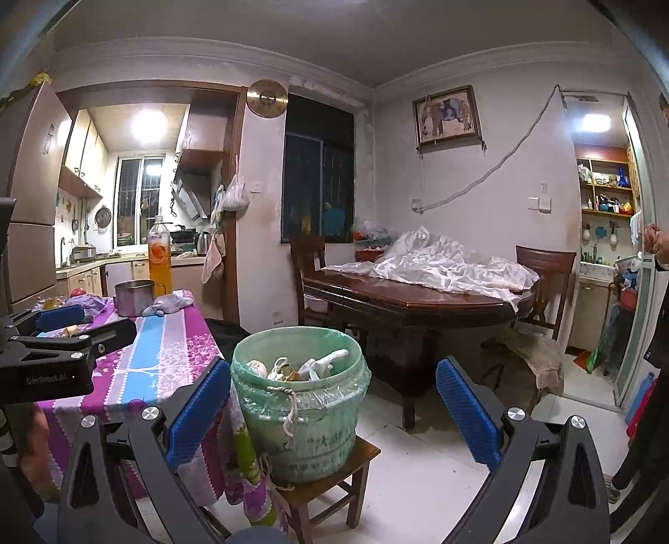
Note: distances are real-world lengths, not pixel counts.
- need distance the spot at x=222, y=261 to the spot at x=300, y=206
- Roughly 79 cm
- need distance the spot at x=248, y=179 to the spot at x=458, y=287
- Roughly 153 cm
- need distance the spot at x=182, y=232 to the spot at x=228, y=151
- Roughly 107 cm
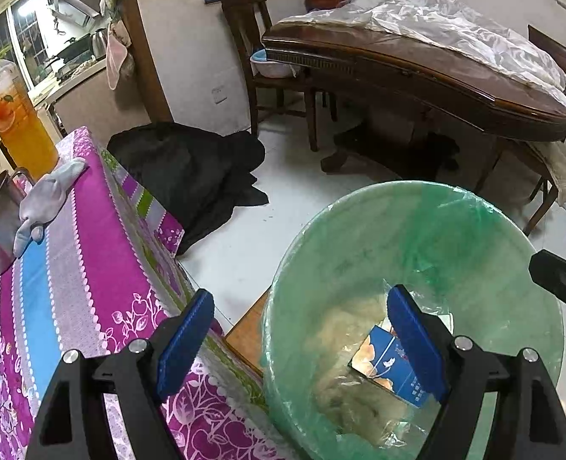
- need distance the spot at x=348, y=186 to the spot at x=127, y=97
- Roughly 135 cm
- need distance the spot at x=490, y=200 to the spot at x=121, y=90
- Roughly 210 cm
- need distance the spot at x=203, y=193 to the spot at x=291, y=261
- Roughly 100 cm
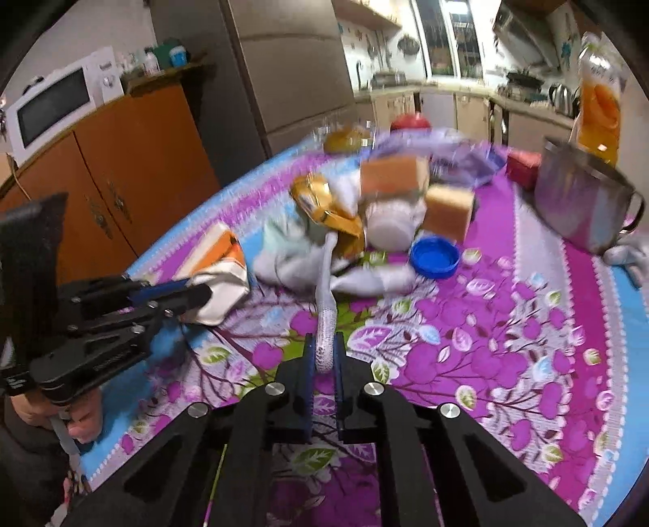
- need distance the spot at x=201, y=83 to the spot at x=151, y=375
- Roughly 97 cm
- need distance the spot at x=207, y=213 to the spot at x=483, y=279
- Roughly 39 cm
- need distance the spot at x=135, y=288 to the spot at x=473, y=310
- Roughly 25 cm
